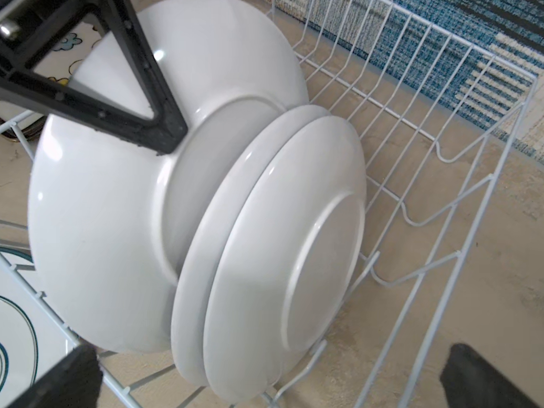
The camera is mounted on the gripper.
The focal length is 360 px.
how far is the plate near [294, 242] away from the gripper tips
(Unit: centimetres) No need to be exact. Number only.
10
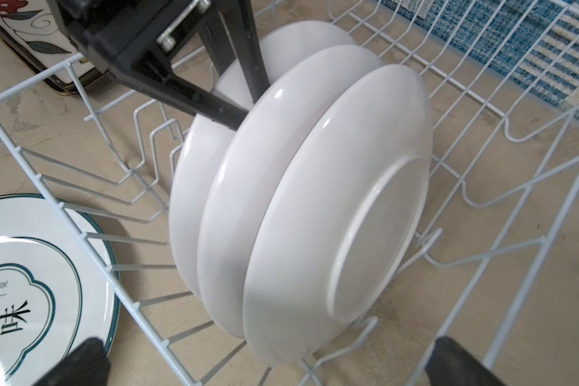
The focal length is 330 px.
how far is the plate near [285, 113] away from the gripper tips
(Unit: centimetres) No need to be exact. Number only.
10
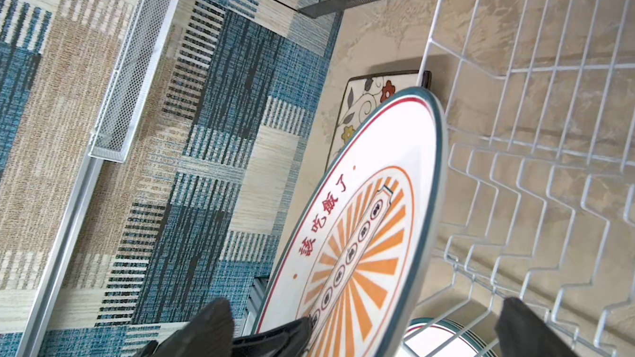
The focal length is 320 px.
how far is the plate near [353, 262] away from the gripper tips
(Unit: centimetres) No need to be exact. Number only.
8
